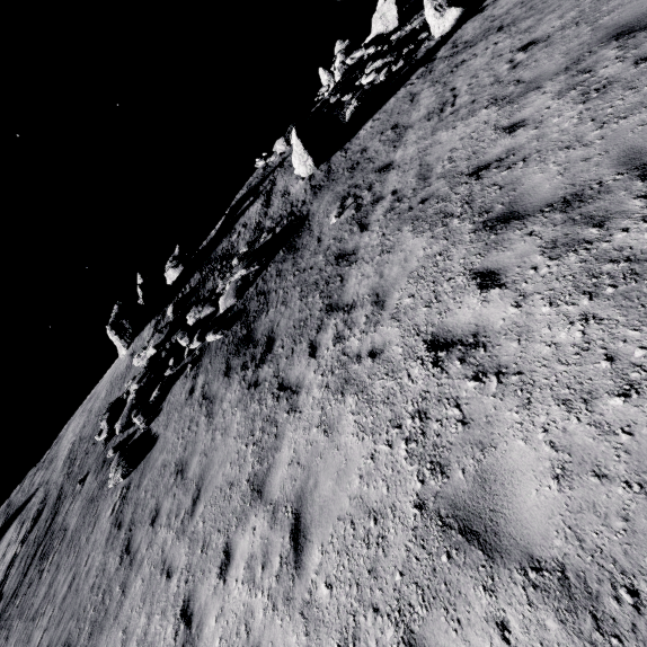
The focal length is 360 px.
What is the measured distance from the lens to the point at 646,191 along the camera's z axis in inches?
146

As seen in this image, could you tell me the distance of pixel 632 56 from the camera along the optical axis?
5451 millimetres

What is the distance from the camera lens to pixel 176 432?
431 inches

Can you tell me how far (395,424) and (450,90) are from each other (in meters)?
11.7

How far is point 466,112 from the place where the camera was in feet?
31.0

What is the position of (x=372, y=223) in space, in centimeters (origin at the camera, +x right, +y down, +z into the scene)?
(132, -269, 983)

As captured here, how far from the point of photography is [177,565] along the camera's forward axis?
672 centimetres

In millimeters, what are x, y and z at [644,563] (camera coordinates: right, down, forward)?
(1856, 1389, 2100)

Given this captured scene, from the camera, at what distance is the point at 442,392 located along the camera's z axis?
4.17 m

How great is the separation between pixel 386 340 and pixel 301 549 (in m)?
3.14

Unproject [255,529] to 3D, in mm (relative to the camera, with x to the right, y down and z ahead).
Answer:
(-1077, 3242, 5598)

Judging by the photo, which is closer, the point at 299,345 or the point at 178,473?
the point at 299,345

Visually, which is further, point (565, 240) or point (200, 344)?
point (200, 344)

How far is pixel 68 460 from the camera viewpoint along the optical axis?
17.6 m

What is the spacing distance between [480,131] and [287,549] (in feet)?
28.9

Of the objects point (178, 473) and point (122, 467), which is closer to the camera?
point (178, 473)

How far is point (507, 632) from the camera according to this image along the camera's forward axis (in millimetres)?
2377

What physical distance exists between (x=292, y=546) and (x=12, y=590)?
15961 millimetres

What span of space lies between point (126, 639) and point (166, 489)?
3.11m

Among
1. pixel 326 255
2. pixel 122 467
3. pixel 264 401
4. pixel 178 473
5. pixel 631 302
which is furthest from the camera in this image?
pixel 122 467

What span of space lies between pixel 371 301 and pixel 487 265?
254cm

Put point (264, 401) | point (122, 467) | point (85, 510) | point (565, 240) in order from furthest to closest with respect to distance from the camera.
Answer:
1. point (85, 510)
2. point (122, 467)
3. point (264, 401)
4. point (565, 240)

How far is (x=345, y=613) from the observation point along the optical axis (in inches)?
134
